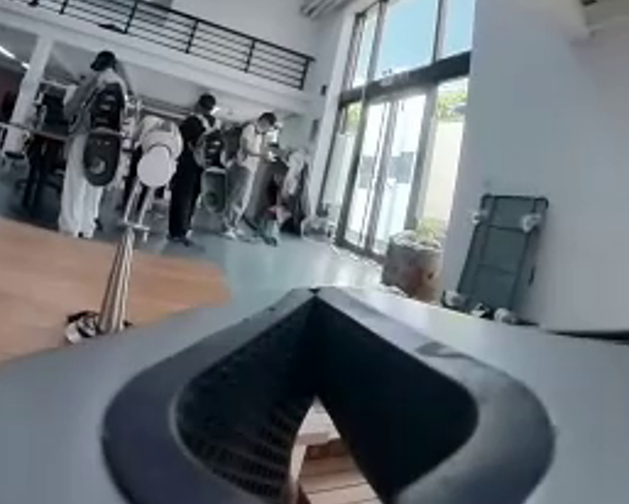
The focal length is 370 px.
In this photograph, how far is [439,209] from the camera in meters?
4.227

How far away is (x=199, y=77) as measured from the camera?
6019mm

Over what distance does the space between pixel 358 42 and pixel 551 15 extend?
461.5 cm

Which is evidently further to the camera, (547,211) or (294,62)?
(294,62)

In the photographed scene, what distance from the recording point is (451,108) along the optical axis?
4061mm

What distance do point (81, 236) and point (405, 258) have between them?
10.006ft

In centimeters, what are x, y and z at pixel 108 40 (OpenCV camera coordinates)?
(-373.0, -347.9, 525.1)

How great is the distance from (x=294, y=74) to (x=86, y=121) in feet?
15.939

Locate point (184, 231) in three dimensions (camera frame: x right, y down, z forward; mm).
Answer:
(-1355, -172, 3855)

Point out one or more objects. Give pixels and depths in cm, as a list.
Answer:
- lamp stem (121,282): 66.2 cm

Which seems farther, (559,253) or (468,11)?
(468,11)

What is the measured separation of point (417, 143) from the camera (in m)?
4.570

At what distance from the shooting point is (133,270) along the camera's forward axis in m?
1.182

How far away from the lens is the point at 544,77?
260.8 cm

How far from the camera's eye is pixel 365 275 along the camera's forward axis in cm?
448.7

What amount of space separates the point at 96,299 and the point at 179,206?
2966mm

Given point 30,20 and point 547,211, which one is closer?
point 547,211

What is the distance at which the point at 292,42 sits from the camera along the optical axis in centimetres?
667.6
